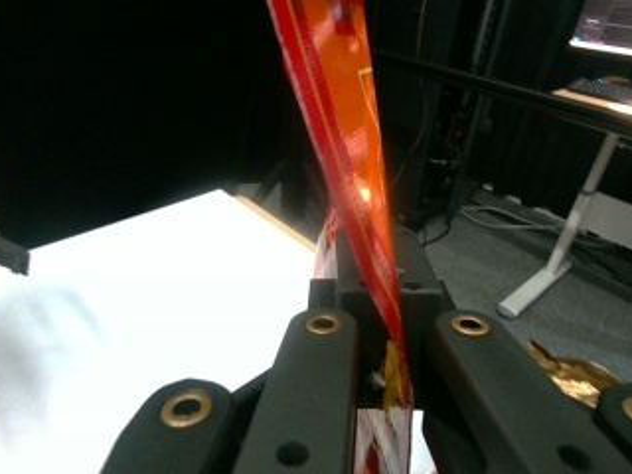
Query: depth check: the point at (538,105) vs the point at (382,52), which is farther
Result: the point at (382,52)
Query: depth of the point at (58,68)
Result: roughly 1.10 m
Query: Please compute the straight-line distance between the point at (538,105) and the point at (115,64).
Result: roughly 1.12 m
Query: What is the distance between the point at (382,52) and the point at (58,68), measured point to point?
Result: roughly 0.88 m
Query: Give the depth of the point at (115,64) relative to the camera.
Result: roughly 1.20 m
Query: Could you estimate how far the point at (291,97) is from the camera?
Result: roughly 1.66 m
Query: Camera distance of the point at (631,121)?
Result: roughly 0.90 m
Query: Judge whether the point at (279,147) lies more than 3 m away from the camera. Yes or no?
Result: no
